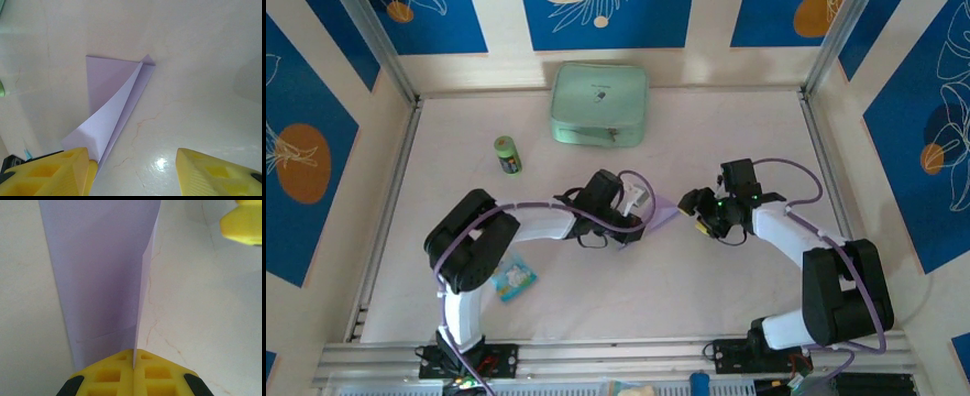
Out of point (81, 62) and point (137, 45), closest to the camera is point (137, 45).
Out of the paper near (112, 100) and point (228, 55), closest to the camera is point (228, 55).
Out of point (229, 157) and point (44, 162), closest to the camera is point (44, 162).
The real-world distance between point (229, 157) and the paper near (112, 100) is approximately 10.4cm.
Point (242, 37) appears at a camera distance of 8.9cm.
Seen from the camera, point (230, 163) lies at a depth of 7.1cm.
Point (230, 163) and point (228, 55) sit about 6.2cm from each other.
